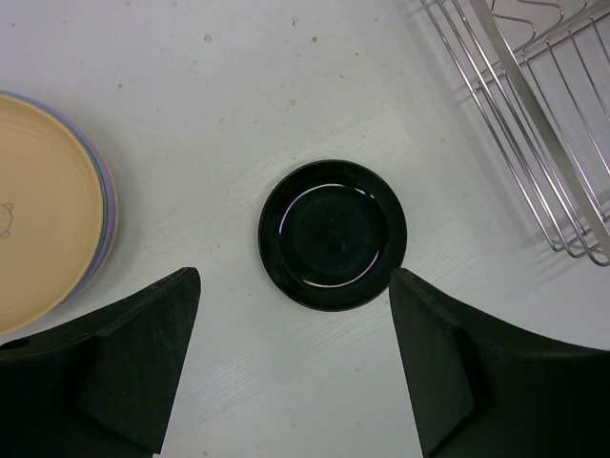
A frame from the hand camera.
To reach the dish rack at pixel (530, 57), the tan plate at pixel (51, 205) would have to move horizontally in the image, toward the right.
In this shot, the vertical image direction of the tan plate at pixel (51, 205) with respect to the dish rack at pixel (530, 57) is down.
